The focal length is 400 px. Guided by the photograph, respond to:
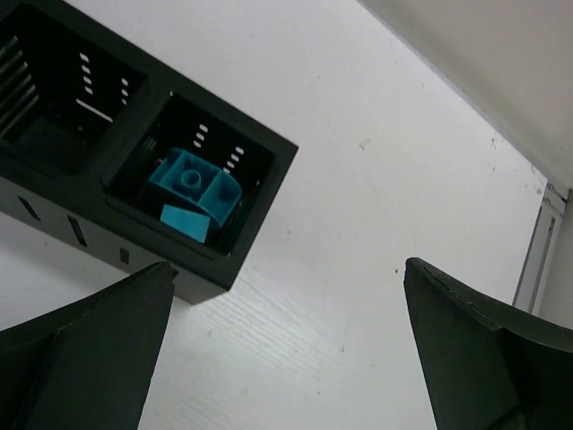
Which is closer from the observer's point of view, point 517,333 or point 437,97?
point 517,333

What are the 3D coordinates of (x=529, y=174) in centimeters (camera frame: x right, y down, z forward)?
(34.8, -5.7, 55.6)

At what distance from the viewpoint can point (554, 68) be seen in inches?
19.14

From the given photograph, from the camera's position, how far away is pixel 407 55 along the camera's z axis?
0.527 meters

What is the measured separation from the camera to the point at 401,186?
1.510ft

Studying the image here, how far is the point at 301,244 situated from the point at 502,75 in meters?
0.379

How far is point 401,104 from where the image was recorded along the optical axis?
49.7 centimetres

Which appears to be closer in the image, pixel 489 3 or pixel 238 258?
pixel 238 258

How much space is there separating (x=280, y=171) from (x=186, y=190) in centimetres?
6.8

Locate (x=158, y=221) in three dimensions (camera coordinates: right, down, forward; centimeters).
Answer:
(-6.9, 0.4, 22.0)

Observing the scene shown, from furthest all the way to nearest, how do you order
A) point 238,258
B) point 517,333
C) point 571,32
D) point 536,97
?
point 536,97 → point 571,32 → point 238,258 → point 517,333

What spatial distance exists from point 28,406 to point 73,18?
0.231 meters

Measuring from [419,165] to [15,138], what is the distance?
402 mm

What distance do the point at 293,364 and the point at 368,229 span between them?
0.160 meters

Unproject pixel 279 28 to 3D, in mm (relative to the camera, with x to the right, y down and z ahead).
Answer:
(-8, -213, 457)

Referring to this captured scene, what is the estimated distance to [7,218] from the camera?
308 mm

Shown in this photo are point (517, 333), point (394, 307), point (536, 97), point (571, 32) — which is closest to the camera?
point (517, 333)

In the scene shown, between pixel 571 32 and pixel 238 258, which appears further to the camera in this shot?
pixel 571 32

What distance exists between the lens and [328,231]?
0.407 m

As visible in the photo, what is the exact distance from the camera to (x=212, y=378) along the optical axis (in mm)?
329

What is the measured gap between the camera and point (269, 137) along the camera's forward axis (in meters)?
0.261

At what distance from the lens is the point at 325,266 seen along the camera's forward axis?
39.6 cm

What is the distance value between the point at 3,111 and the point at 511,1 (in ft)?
1.709
